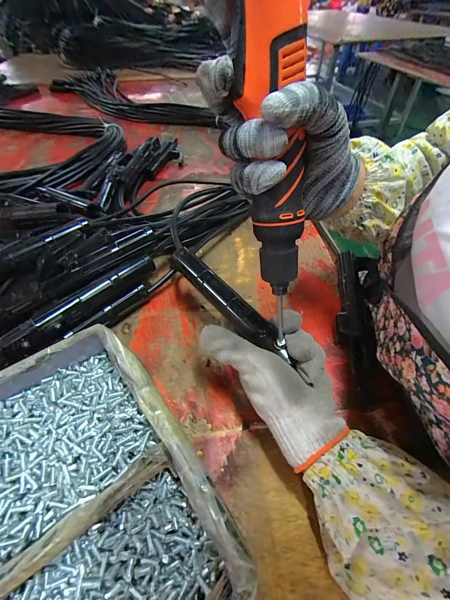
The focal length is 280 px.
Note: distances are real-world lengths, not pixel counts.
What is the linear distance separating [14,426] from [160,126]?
885mm

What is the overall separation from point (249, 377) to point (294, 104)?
0.203m

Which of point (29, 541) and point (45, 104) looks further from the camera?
point (45, 104)

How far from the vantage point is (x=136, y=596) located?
185mm

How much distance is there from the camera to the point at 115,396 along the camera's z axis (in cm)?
27.6

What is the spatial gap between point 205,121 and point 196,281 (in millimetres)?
730

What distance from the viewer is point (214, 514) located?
192 mm

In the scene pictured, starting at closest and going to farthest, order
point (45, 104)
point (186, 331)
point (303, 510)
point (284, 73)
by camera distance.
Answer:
point (284, 73) < point (303, 510) < point (186, 331) < point (45, 104)

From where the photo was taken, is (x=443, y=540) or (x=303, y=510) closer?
(x=443, y=540)

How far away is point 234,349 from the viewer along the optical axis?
25.9cm

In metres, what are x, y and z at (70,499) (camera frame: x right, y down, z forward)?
(-0.123, 0.159, 0.223)

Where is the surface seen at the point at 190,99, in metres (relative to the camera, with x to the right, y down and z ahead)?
(-0.130, -0.744, 1.040)

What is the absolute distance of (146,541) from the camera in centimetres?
20.3

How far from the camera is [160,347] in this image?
1.139 feet

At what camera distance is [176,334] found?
0.359 m

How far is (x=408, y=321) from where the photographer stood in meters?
0.204

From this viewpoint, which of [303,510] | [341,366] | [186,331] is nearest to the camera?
[303,510]

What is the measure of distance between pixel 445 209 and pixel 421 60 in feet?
6.719

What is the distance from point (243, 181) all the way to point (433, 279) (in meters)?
0.144

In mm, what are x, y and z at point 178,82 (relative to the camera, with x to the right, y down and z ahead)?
(-213, -991, 1275)

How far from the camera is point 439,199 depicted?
0.190 meters

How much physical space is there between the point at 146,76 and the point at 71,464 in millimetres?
1640

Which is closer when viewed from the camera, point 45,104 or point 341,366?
point 341,366
